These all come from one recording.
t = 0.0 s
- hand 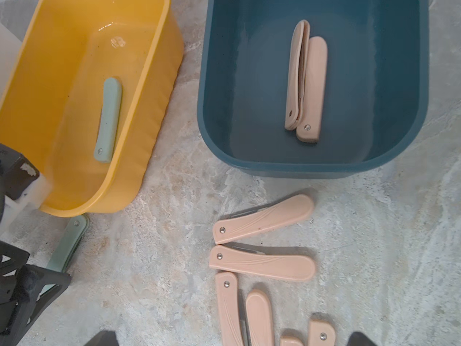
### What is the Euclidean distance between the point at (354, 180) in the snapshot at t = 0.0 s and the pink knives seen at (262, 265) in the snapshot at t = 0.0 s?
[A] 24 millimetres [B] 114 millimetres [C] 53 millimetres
B

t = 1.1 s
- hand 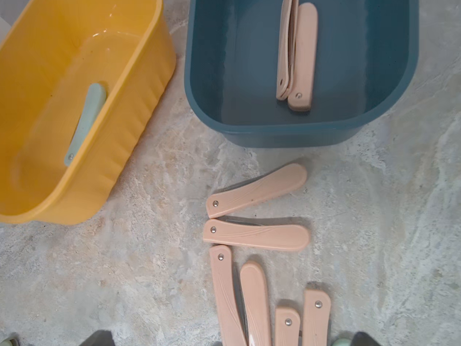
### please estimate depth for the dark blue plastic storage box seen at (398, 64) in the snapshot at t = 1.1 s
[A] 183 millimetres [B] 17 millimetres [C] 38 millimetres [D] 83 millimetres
A

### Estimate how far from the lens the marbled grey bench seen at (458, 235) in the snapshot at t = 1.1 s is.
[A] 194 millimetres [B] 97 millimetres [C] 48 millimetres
A

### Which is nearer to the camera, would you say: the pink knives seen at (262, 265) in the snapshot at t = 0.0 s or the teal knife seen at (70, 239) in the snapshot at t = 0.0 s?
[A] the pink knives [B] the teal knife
A

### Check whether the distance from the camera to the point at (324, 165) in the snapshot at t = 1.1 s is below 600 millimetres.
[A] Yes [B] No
A

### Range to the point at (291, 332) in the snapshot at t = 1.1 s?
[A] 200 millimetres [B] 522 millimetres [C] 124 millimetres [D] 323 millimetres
A

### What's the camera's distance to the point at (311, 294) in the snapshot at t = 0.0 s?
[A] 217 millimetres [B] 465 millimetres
A

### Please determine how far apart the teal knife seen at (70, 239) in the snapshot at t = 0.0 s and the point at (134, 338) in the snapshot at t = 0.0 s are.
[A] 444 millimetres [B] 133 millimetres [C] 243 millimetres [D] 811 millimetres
B

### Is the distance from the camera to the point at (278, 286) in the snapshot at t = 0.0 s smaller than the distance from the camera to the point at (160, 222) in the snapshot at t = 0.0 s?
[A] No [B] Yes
B

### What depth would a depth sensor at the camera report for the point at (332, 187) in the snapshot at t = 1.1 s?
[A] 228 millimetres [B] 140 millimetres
A

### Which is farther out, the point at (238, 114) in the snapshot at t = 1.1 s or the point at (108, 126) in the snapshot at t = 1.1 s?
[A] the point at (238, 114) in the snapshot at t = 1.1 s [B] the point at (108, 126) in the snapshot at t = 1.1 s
A

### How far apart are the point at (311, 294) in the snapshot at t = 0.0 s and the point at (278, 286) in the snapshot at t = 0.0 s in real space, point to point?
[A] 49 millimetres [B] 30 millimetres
B

